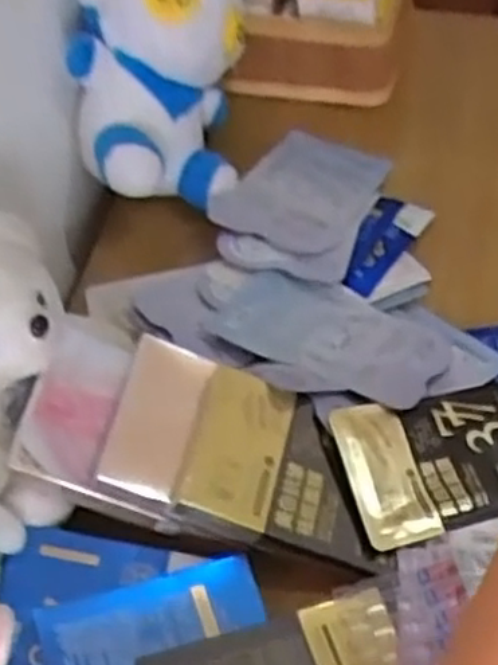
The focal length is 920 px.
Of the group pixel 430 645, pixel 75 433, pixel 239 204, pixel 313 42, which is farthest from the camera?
pixel 313 42

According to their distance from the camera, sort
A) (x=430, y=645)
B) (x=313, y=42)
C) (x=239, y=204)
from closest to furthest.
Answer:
1. (x=430, y=645)
2. (x=239, y=204)
3. (x=313, y=42)

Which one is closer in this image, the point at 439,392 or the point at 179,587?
the point at 179,587

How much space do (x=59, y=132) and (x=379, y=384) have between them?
398mm

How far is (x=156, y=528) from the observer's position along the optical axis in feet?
2.269

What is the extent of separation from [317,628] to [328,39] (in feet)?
2.095

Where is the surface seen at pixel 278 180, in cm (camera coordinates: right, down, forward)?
(3.2, -14.6, 95.2)

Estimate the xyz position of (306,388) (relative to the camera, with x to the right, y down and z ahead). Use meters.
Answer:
(0.046, 0.046, 0.732)

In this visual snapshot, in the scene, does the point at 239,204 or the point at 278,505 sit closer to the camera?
the point at 278,505

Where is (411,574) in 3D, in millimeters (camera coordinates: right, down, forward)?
(120, 179, 657)

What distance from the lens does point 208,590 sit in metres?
0.649

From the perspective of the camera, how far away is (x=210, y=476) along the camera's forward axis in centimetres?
65.9

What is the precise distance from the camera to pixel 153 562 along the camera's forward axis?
2.252 ft

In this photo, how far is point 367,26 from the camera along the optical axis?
3.258ft

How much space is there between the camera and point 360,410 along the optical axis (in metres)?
0.717

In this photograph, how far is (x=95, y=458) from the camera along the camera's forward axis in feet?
2.276

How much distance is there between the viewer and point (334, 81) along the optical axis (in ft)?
3.415

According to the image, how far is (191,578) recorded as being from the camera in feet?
2.128

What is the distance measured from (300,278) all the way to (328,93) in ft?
0.943

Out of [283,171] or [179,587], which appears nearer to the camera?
[179,587]

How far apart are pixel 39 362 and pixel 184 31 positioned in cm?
38.2

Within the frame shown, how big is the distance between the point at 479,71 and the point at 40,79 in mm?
450

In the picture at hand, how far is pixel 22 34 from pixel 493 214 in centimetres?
46.4
